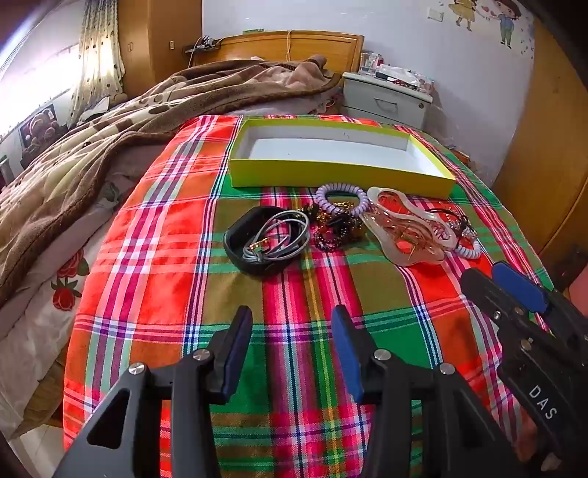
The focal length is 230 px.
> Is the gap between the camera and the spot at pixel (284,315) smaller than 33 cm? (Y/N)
Y
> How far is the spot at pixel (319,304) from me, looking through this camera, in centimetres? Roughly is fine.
Maybe 15 cm.
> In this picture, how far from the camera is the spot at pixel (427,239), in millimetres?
Maybe 155 mm.
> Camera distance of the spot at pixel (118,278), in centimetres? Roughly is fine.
About 15 cm.
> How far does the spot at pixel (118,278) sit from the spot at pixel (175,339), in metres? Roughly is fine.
approx 0.08 m
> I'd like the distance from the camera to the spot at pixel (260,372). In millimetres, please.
It's about 116 mm away.
